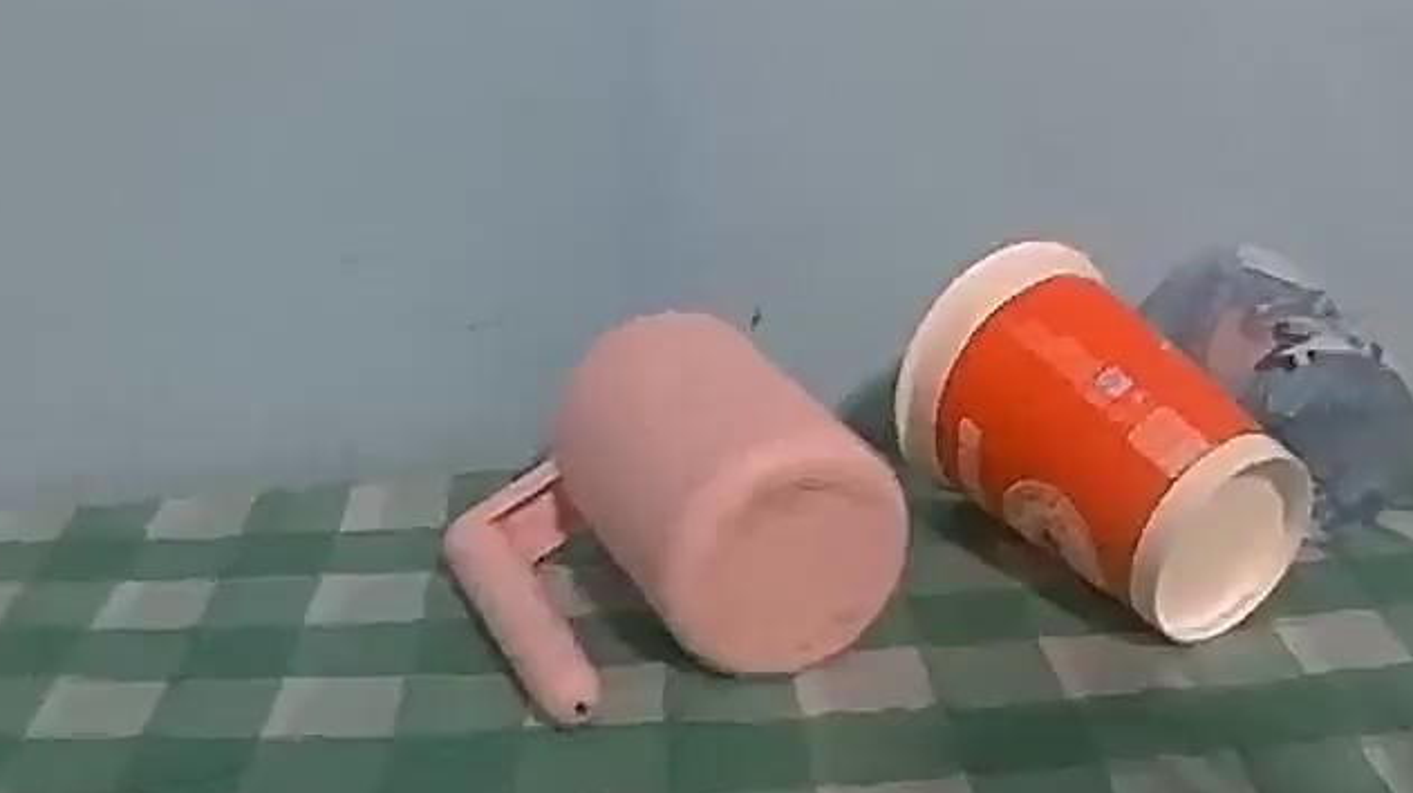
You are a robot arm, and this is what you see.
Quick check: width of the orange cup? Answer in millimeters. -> 69
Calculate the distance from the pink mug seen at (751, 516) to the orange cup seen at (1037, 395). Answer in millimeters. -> 98
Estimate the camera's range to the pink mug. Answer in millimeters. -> 342
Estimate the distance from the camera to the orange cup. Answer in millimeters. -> 379
